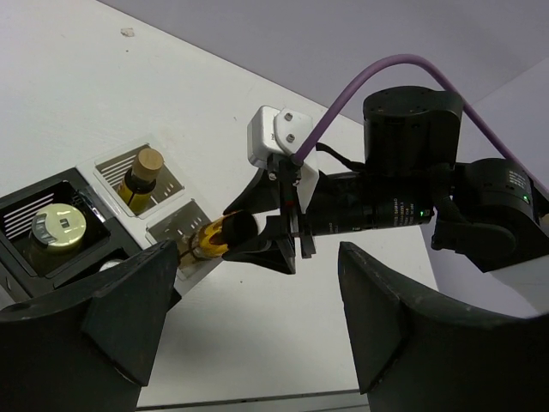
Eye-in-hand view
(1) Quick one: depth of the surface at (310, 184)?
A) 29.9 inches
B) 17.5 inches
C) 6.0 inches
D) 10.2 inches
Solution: D
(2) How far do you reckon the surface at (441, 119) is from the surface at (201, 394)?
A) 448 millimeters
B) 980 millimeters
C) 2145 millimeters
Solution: A
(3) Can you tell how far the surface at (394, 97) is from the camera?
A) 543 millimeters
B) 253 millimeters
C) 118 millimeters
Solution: B
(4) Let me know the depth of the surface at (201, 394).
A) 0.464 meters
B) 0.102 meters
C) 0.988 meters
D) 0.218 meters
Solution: A
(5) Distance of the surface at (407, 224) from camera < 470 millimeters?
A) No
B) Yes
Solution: B
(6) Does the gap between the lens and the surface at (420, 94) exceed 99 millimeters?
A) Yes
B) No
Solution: A
